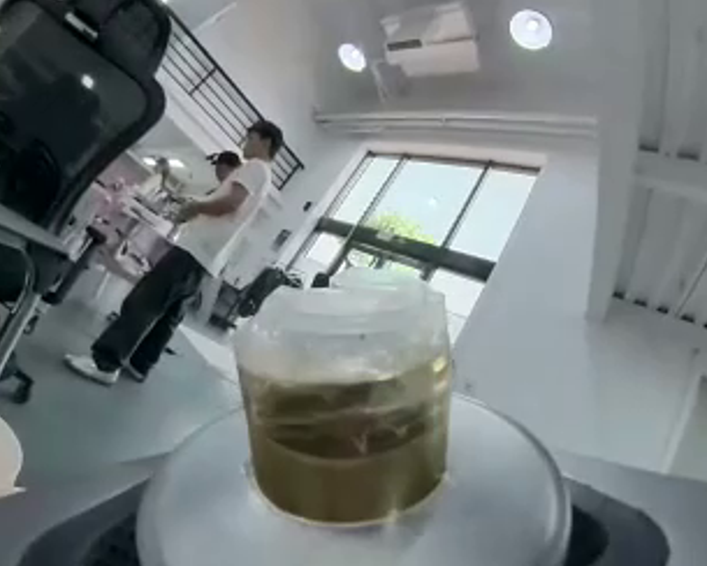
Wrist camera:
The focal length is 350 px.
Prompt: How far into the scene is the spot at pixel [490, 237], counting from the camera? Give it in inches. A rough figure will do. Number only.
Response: 166

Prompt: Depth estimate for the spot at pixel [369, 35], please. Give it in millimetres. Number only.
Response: 5096

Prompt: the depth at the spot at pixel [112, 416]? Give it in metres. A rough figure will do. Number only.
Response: 1.19

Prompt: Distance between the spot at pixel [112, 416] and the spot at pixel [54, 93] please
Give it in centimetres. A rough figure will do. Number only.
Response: 117

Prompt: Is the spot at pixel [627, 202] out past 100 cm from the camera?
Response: Yes

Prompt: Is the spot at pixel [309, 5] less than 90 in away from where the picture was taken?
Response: No

